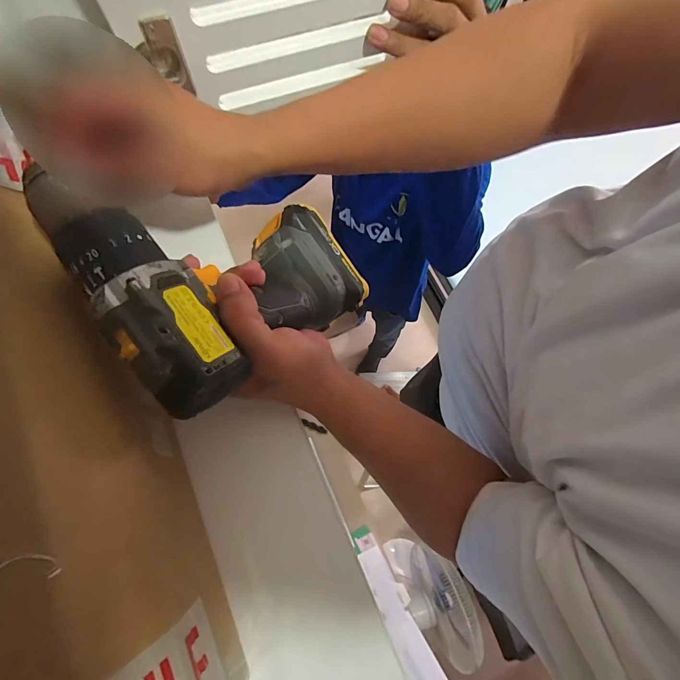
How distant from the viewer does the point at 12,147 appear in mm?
223

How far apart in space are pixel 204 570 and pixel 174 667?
0.070 metres

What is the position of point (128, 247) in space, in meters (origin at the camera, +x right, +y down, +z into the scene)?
(-0.114, -0.050, 0.192)

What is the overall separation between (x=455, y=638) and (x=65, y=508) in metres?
1.623

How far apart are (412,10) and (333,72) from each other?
0.083 m

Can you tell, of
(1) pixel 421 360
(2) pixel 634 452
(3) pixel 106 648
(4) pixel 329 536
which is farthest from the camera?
(1) pixel 421 360

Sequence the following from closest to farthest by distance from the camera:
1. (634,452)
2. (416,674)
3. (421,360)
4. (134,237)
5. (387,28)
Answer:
(634,452) → (134,237) → (387,28) → (416,674) → (421,360)

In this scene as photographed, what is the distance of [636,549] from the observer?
0.159m

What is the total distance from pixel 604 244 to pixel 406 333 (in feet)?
6.436

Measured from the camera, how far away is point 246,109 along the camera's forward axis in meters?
0.350

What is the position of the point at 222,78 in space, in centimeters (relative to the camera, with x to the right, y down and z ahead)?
(-10.4, -23.1, 31.4)

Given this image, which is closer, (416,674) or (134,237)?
(134,237)

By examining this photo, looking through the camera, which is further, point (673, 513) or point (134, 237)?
point (134, 237)

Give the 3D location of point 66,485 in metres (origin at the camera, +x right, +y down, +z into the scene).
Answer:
(-0.126, 0.067, 0.164)

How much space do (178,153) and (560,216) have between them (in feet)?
1.053

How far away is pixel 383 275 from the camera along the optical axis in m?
1.095

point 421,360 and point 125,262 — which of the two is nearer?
point 125,262

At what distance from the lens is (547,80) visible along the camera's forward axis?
0.252 meters

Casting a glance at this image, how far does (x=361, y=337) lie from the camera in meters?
2.142

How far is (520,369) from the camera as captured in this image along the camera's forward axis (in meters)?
0.289

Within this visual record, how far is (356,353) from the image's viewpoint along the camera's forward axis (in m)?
2.104

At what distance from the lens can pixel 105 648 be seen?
0.145 m

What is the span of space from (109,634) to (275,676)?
153 mm
